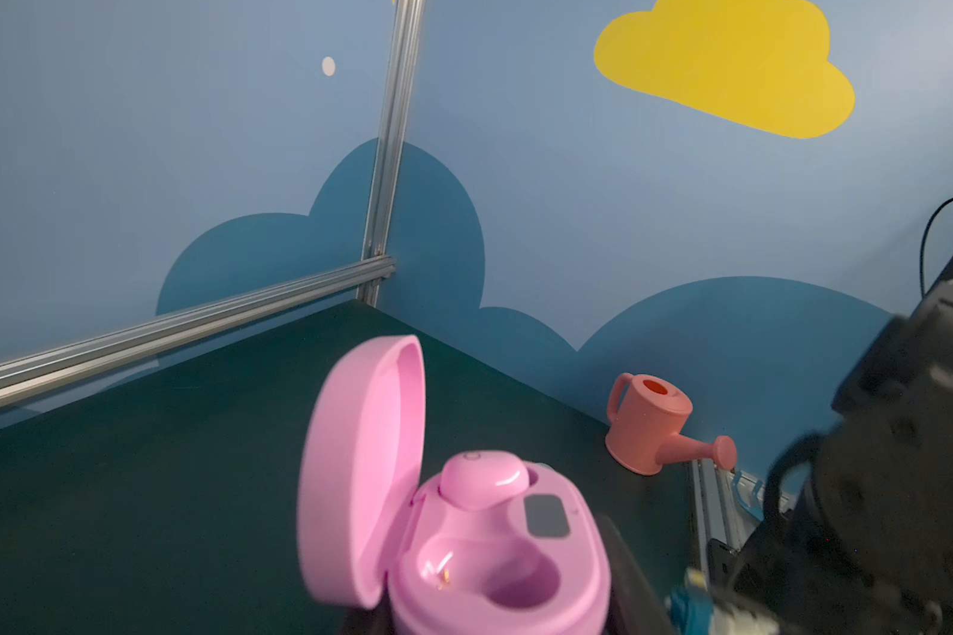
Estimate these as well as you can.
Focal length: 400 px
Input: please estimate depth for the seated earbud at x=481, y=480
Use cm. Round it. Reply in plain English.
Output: The depth of the seated earbud at x=481, y=480 is 9 cm.
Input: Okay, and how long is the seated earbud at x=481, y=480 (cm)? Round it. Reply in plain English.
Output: Based on the photo, the length of the seated earbud at x=481, y=480 is estimated at 2 cm.
